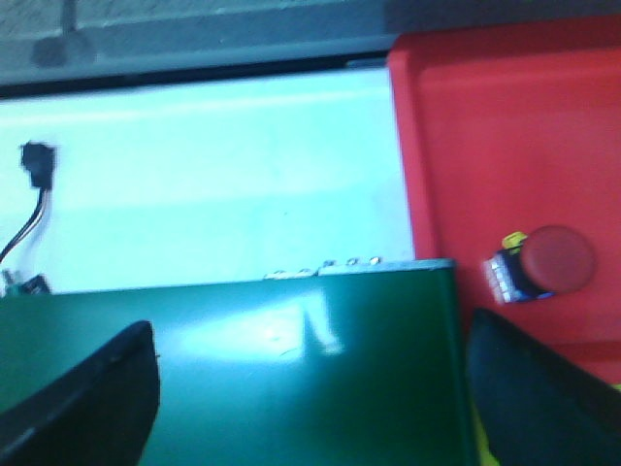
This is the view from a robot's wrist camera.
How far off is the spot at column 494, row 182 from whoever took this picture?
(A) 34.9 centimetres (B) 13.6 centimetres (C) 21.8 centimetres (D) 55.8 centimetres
(A) 34.9 centimetres

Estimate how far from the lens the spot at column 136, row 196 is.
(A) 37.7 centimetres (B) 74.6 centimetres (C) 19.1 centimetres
(A) 37.7 centimetres

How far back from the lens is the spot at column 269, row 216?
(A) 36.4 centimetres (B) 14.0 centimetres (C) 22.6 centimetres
(A) 36.4 centimetres

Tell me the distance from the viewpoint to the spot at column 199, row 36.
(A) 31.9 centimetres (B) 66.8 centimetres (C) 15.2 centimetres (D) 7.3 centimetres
(A) 31.9 centimetres

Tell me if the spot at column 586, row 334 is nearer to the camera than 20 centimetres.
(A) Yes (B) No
(B) No

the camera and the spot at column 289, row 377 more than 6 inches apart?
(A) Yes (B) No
(A) Yes

